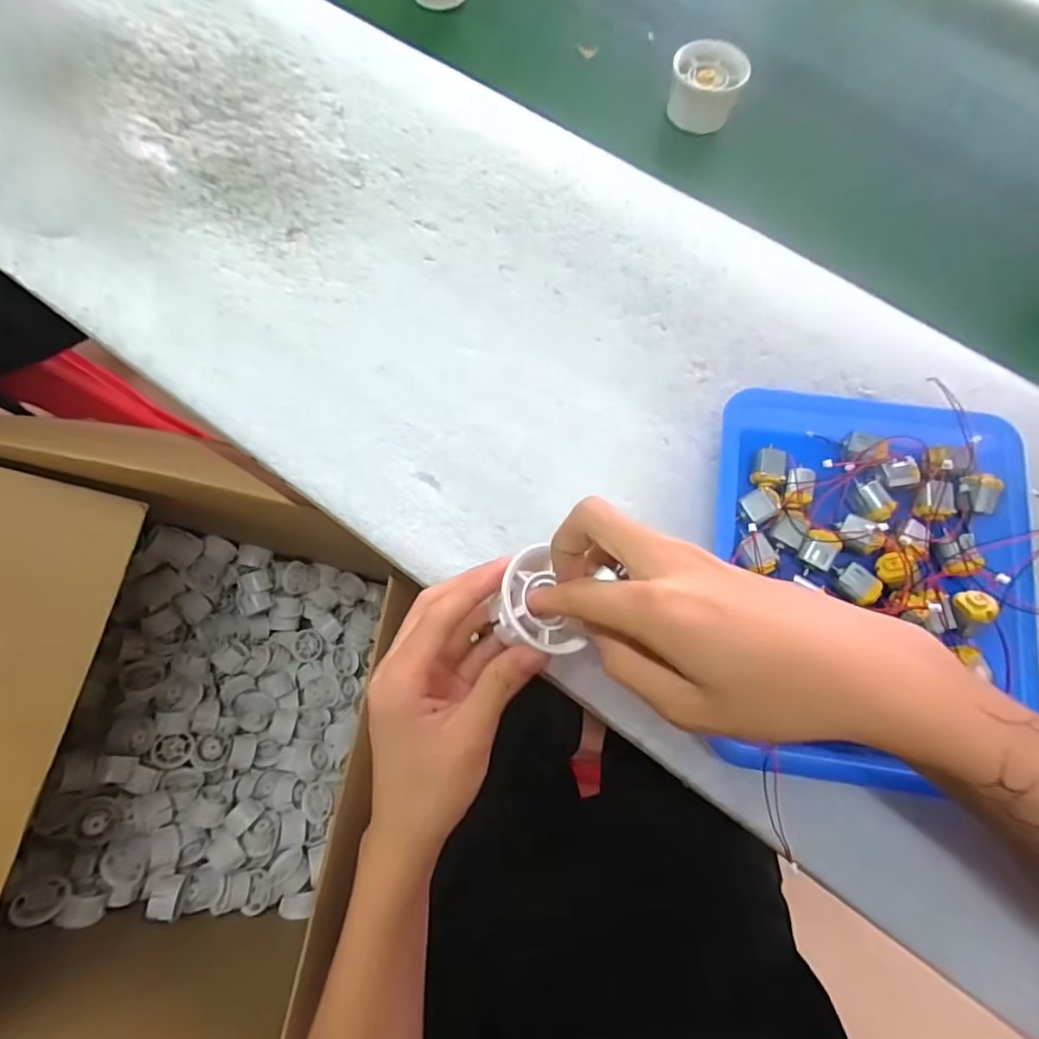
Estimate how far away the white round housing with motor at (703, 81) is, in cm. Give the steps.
Edge pixels: (708, 38), (708, 134)
Real size ≈ 7.6 cm
Apparent size = 134 - 38 = 96 px
Focal length ≈ 530 px
Distance = focal length · real size / apparent size = 530 · 7.6 / 96 = 42.0 cm
